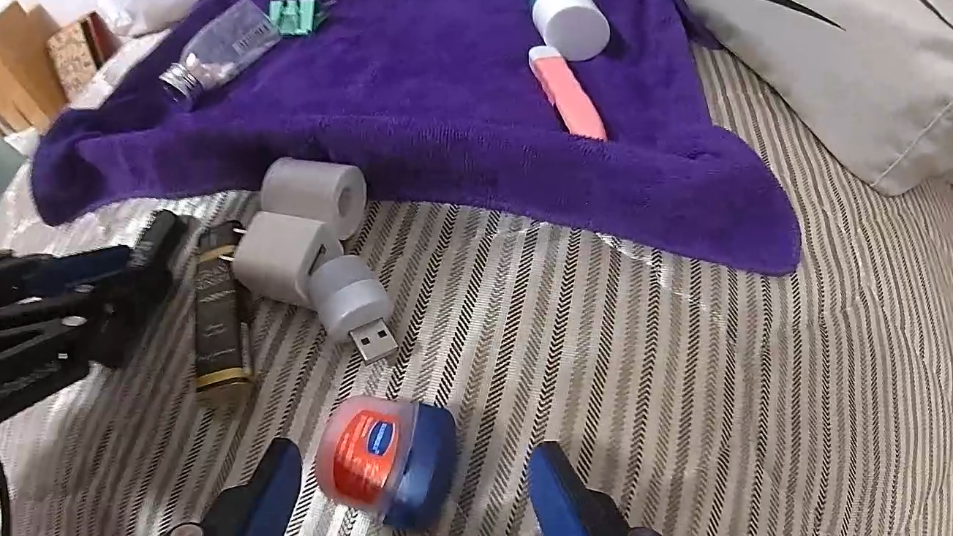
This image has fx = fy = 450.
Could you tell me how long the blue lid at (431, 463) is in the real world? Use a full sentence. The longest side of the blue lid at (431, 463) is approximately 3.4 centimetres.
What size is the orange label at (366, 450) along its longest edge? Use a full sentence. A ruler laid along the orange label at (366, 450) would read about 2.5 centimetres.
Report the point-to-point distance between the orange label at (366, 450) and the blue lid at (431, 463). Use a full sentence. The distance of the orange label at (366, 450) from the blue lid at (431, 463) is about 1.8 centimetres.
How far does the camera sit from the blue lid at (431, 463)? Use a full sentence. The camera's distance to the blue lid at (431, 463) comes out to 11.4 centimetres.
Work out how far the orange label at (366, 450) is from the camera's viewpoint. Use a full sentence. The distance between the lens and the orange label at (366, 450) is 11.9 centimetres.
